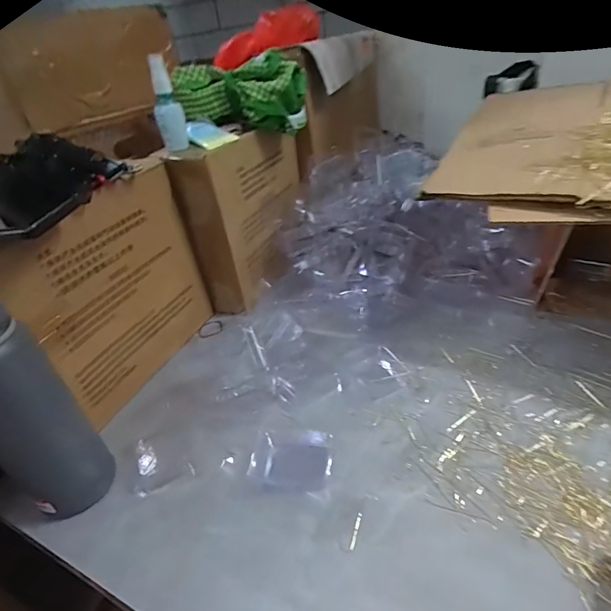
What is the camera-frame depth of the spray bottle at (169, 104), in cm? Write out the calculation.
Edge pixels: (153, 53), (177, 151)
True size parallel to the image plane: about 14.2 cm
Size in pixels = sqrt((177 - 153)^2 + (151 - 53)^2) = 101 px
Focal length: about 400 px
Depth = focal length * true size / size in pixels = 400 * 14.2 / 101 = 56.2 cm
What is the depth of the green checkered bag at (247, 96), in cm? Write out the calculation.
Edge pixels: (172, 85), (305, 91)
True size parallel to the image plane: about 21.5 cm
Size in pixels = sqrt((305 - 172)^2 + (91 - 85)^2) = 133 px
Depth = focal length * true size / size in pixels = 400 * 21.5 / 133 = 64.7 cm
